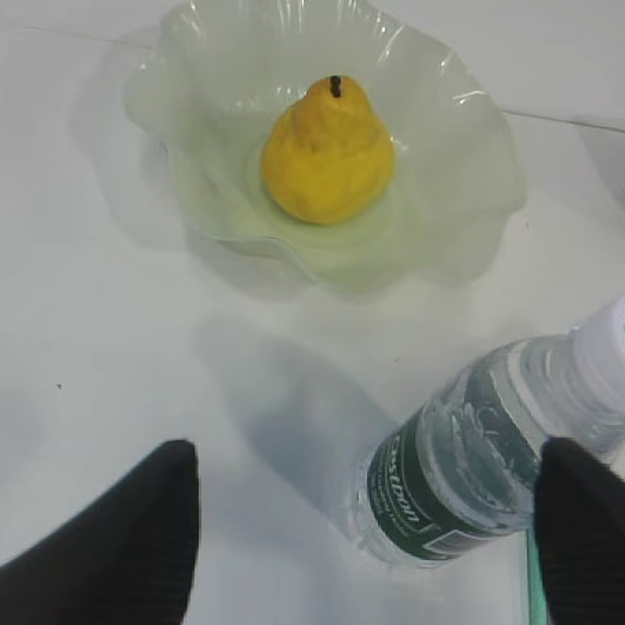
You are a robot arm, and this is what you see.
Q: Pick the item nearer the photo's right edge: the bottle at pixel (446, 486) or the yellow pear?
A: the bottle
Q: If the bottle at pixel (446, 486) were pushed directly away from the centre of the photo, which way would it move in the image, left or right?
A: right
